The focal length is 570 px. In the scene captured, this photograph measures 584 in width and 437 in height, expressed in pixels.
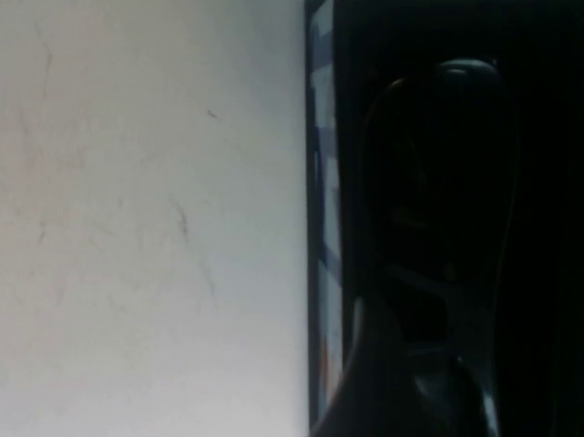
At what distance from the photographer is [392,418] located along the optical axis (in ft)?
0.239

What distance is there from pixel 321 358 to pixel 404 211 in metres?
0.053

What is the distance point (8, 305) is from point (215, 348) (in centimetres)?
6.4

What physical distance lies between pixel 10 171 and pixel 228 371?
0.090m

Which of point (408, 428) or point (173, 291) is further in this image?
point (173, 291)

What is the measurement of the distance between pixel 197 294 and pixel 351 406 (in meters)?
0.112

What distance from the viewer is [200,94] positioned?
17.2cm

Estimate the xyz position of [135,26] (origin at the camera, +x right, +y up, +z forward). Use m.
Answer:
(-0.045, 0.055, 0.166)

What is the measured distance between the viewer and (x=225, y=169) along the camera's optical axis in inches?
6.94

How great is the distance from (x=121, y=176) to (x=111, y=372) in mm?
63

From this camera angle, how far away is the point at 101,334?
0.588 feet

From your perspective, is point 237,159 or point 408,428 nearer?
point 408,428

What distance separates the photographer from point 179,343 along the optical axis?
18.3cm

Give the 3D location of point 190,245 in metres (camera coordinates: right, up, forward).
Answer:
(-0.032, -0.009, 0.179)

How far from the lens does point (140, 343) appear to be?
7.14 inches

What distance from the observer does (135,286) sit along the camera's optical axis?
178 millimetres

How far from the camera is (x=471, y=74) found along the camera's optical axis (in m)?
0.177

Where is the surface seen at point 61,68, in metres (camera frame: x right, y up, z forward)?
(-0.065, 0.043, 0.165)

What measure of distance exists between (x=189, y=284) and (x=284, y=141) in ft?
0.177

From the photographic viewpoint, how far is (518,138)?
18.1 centimetres
